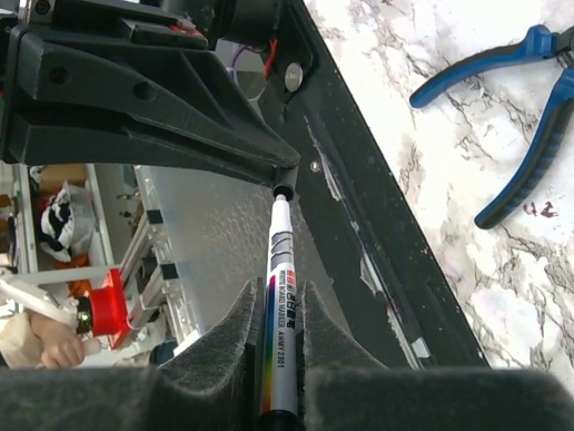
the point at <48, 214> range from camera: 2024 mm
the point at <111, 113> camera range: 200 mm
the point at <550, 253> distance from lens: 269 mm
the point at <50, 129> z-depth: 181 mm
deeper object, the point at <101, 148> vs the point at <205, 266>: the point at <205, 266>
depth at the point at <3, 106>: 177 mm
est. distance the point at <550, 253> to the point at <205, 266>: 524 mm
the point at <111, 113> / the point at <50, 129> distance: 28 mm
